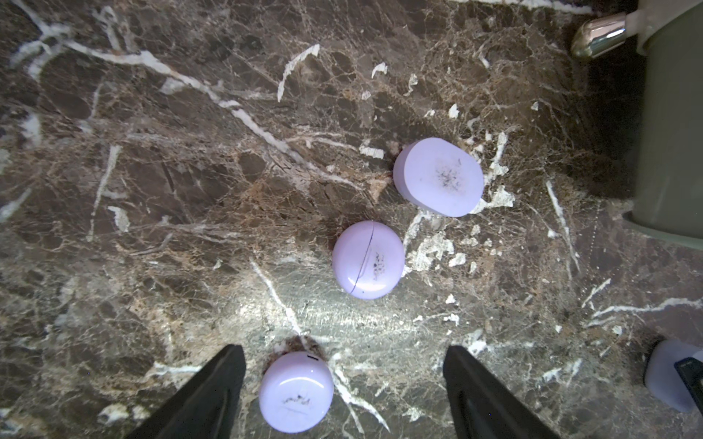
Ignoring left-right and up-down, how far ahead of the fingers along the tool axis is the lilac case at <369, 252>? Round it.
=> 7 centimeters
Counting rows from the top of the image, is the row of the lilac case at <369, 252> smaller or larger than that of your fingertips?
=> Smaller
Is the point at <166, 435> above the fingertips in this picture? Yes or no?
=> No
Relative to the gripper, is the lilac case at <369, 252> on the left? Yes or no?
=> No
